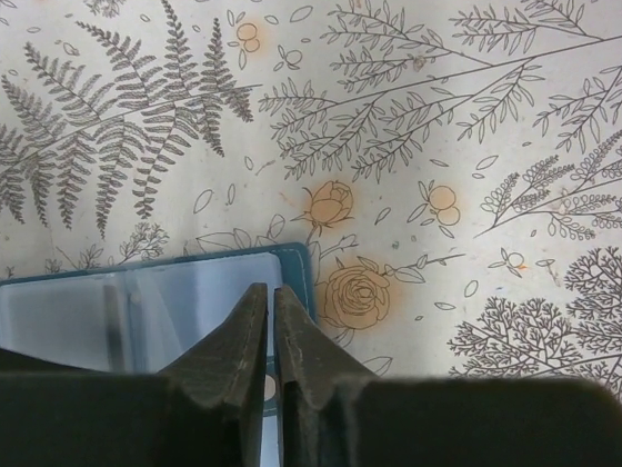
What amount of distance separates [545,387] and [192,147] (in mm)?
194

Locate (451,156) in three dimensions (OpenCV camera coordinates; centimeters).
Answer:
(5.5, -3.1, 19.7)

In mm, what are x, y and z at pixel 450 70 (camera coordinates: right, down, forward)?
(55, -65, 198)

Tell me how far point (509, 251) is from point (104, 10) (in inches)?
8.13

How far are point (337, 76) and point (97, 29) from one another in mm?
115

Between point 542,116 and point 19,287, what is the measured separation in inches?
9.47

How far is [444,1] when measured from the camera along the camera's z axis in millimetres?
199

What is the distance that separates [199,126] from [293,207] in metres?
0.056

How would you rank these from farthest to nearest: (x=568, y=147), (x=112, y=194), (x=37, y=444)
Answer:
1. (x=112, y=194)
2. (x=568, y=147)
3. (x=37, y=444)

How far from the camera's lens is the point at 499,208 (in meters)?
0.194

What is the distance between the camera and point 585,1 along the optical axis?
193 millimetres

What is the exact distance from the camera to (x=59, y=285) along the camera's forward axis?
0.705 ft

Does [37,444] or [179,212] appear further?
[179,212]

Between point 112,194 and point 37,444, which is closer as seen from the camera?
point 37,444

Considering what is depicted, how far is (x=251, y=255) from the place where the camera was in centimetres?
20.3

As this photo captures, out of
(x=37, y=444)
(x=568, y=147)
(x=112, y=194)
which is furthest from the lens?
(x=112, y=194)

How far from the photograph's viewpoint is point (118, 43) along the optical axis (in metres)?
0.215

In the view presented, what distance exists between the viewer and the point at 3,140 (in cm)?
22.0

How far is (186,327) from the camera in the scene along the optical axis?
0.681ft

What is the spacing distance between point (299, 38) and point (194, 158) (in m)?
0.068

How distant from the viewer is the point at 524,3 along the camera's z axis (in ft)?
0.640

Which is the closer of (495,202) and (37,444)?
(37,444)

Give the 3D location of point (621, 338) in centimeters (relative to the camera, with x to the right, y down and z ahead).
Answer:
(11.6, 3.9, 18.8)
